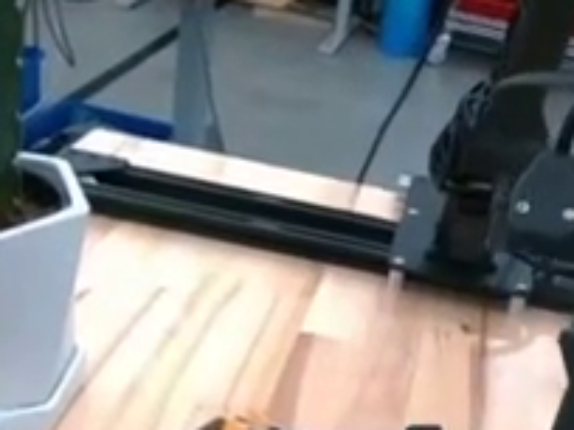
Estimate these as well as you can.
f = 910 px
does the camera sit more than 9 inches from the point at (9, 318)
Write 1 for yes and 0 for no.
1
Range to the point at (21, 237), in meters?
approximately 0.498 meters
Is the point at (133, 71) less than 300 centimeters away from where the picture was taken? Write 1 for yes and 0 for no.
0
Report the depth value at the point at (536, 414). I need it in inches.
approximately 24.9 inches
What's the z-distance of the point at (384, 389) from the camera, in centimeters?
approximately 64.3 centimeters
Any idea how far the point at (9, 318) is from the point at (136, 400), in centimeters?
approximately 11.8 centimeters
